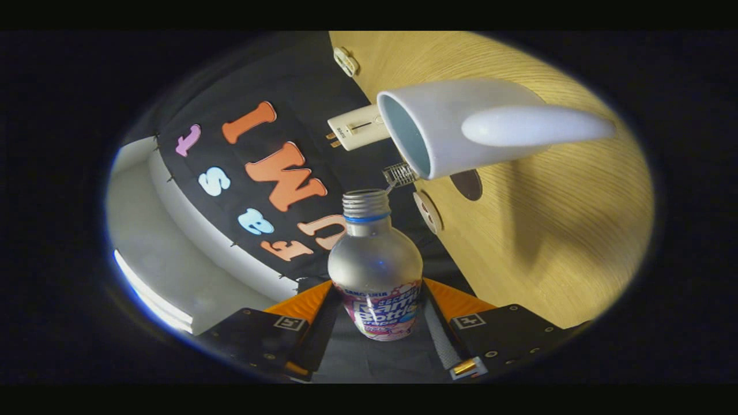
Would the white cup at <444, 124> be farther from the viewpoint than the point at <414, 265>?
No.
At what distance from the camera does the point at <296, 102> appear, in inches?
Depth: 23.3 inches.
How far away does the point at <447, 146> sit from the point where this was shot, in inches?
3.0 inches.
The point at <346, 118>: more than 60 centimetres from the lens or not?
No.
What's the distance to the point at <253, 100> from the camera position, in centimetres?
It's about 52.3 centimetres away.
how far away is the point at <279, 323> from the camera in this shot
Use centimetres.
Depth: 6.5 centimetres.
